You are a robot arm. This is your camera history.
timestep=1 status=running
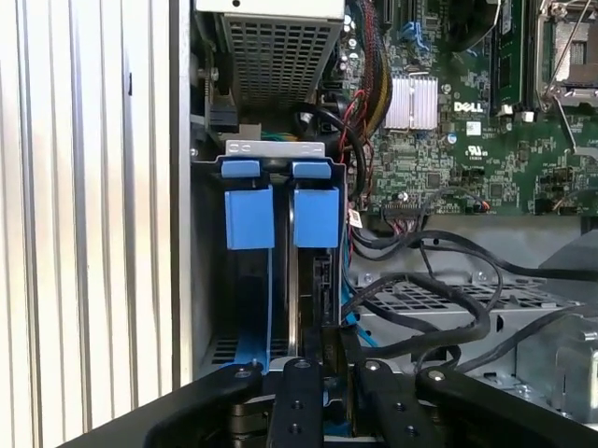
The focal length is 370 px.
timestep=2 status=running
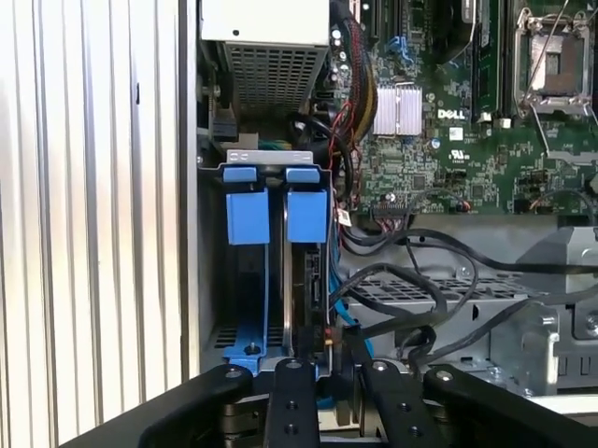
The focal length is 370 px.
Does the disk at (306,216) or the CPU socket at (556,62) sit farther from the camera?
the CPU socket
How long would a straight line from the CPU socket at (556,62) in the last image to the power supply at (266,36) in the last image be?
32.0cm
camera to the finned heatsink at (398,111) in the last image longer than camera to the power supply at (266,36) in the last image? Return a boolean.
true
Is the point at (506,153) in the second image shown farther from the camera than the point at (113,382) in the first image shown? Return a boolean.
true
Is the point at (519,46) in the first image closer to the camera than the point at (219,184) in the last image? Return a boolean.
false
